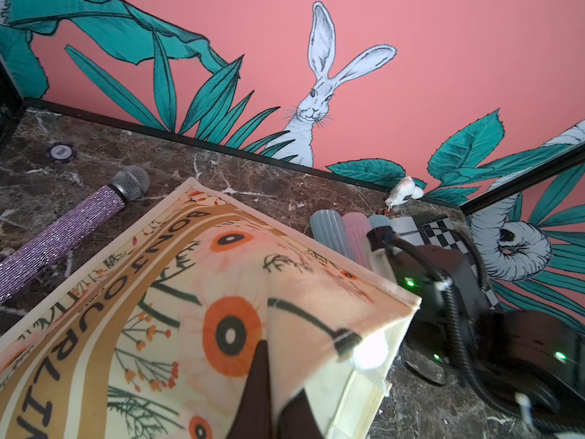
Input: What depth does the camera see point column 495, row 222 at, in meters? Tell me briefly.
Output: Roughly 0.816 m.
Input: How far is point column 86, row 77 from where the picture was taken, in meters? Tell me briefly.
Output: Looks like 0.392 m.
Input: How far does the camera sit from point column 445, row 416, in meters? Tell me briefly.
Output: Somewhere near 0.499 m.
